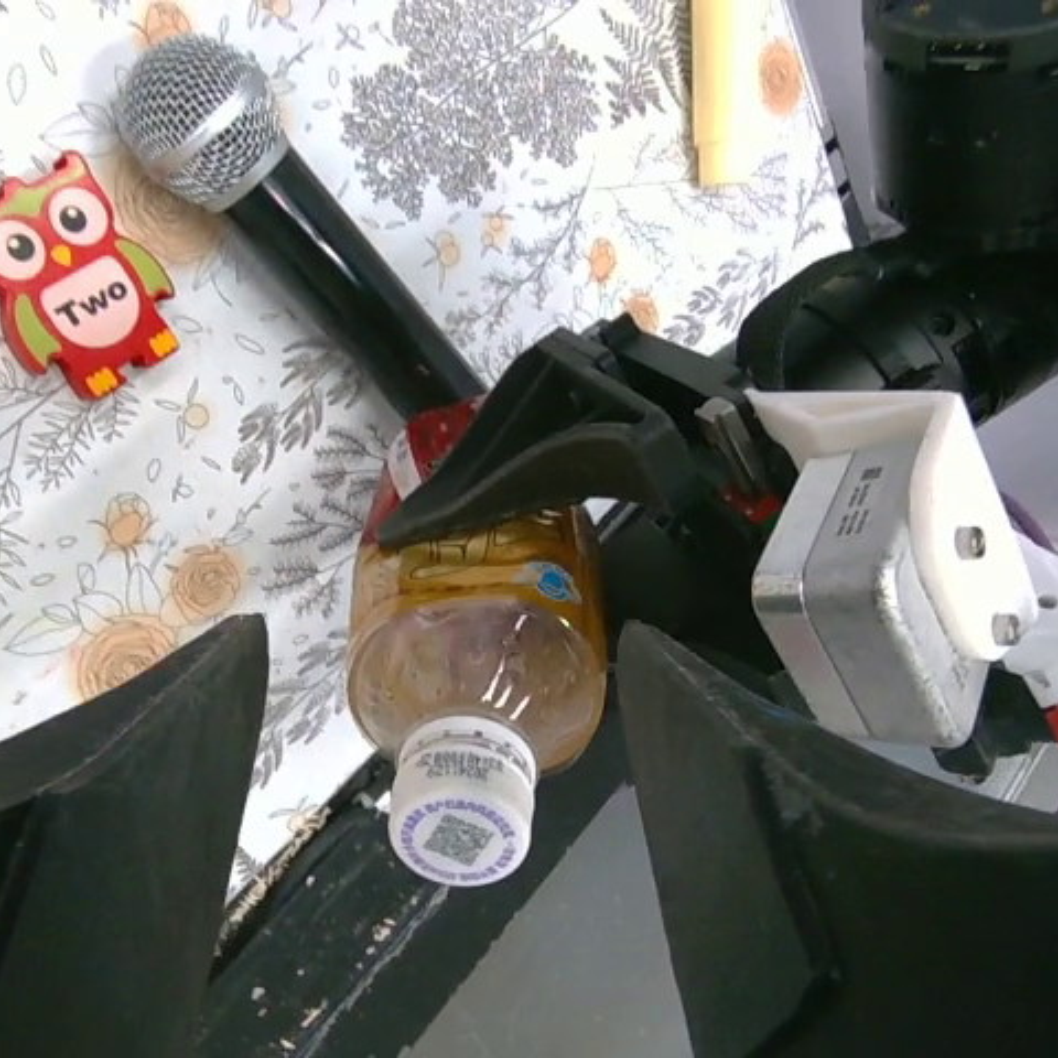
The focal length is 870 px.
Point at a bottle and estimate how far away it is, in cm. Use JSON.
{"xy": [479, 662], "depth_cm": 20.5}
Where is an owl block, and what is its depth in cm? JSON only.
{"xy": [78, 287], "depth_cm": 27.9}
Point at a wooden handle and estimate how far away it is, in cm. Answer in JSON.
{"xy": [728, 122], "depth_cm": 44.1}
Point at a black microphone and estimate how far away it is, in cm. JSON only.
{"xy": [195, 109], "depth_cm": 26.4}
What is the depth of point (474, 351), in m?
0.39
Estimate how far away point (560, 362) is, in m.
0.23
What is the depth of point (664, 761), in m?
0.12
